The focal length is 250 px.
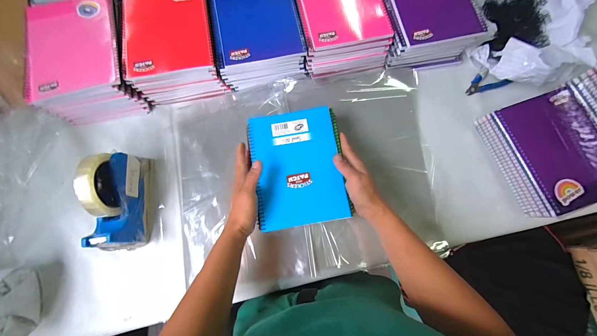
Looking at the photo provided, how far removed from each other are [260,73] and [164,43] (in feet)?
0.566

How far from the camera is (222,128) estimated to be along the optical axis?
513mm

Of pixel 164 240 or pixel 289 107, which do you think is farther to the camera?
pixel 289 107

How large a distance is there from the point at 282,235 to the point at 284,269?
2.30 inches

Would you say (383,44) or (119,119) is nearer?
(383,44)

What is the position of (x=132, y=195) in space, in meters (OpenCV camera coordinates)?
(-0.287, 0.047, 0.436)

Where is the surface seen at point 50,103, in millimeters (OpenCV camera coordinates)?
(-433, -112, 439)

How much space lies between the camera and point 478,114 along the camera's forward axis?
1.650ft

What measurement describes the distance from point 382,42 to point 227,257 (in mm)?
451

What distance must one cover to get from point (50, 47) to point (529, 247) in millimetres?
1154

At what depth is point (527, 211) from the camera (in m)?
0.445

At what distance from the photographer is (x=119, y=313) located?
436 mm

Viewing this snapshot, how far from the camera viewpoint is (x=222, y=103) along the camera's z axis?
518 mm

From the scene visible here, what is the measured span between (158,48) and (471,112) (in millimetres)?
606

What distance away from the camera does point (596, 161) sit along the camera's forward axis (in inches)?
17.70

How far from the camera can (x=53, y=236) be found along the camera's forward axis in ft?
1.521

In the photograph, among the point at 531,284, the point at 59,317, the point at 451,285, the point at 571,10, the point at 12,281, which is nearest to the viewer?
the point at 451,285

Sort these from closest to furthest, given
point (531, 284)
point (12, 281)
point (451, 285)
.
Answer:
point (451, 285)
point (12, 281)
point (531, 284)

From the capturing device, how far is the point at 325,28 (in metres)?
0.453

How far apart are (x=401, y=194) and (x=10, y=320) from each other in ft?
2.162

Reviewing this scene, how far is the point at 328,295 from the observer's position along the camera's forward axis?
15.11 inches

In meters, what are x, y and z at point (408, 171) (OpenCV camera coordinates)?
(0.214, 0.007, 0.488)

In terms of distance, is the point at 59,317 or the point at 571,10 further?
the point at 571,10
